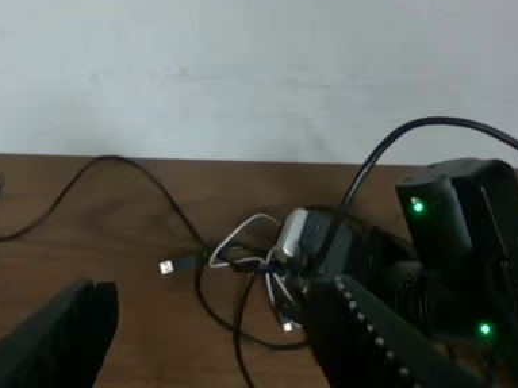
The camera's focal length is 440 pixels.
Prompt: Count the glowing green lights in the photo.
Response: Two

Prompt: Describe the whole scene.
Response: Black and white cables lie in a loose tangle on a brown surface, with a metal-tipped USB-style plug near the middle. Black equipment with glowing green lights stands on the right, and dark gripper parts reach in from the bottom edge. A plain pale area fills the top of the view.

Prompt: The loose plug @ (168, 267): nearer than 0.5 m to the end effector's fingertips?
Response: yes

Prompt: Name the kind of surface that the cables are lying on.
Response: A brown, wood-like surface

